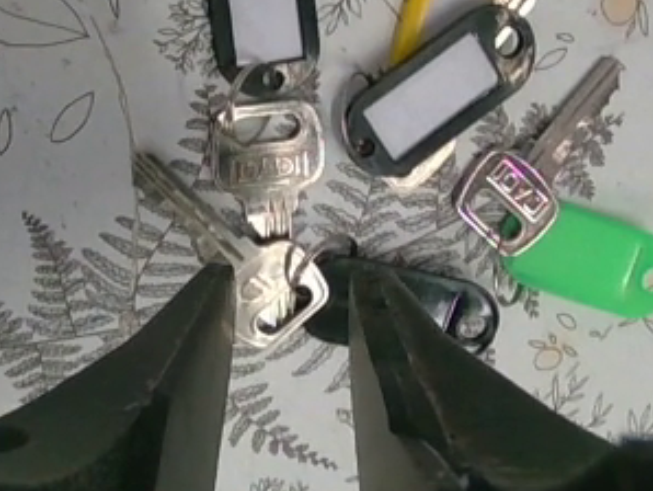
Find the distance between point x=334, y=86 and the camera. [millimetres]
183 millimetres.
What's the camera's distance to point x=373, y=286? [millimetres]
131 millimetres.
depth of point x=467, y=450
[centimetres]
7.4 centimetres.
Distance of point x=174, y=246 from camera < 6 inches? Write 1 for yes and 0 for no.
0
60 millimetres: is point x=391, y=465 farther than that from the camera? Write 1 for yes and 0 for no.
1
